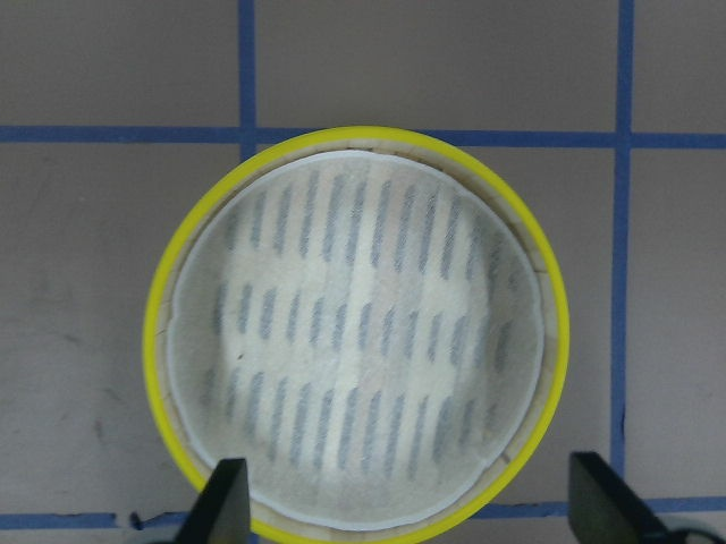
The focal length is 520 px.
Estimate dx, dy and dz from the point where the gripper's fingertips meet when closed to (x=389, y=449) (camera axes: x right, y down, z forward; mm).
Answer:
(2, 54, 170)

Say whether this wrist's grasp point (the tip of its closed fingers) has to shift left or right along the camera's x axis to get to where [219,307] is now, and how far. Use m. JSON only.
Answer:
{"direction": "left", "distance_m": 0.099}

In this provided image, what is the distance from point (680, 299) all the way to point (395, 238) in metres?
0.192

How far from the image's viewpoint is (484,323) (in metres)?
0.333

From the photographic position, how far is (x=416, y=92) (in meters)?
0.326

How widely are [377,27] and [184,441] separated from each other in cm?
27.0

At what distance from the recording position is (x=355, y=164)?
0.309 metres

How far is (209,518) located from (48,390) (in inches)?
10.46

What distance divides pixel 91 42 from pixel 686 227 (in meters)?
0.389

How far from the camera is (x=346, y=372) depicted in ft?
1.067

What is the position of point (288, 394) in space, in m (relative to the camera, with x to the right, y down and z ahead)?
(-0.049, 0.076, 0.316)

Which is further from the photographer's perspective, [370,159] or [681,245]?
[681,245]

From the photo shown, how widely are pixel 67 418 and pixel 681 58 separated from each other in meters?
0.448

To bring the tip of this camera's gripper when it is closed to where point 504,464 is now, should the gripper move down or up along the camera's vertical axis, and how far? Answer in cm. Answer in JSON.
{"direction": "down", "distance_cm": 5.7}

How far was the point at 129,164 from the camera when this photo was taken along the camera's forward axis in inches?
12.53

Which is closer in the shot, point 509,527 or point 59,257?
point 59,257

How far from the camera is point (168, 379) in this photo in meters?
0.296

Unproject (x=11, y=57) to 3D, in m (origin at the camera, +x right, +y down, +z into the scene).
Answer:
(-0.214, -0.127, 0.311)

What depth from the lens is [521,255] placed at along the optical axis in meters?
0.309

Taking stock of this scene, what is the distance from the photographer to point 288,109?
1.059 ft

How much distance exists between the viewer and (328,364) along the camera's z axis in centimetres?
32.3

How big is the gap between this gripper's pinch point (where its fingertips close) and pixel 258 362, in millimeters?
167

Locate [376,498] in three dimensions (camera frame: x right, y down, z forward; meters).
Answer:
(0.004, 0.143, 0.325)

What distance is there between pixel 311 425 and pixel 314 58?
226mm

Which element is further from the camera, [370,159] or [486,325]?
[486,325]
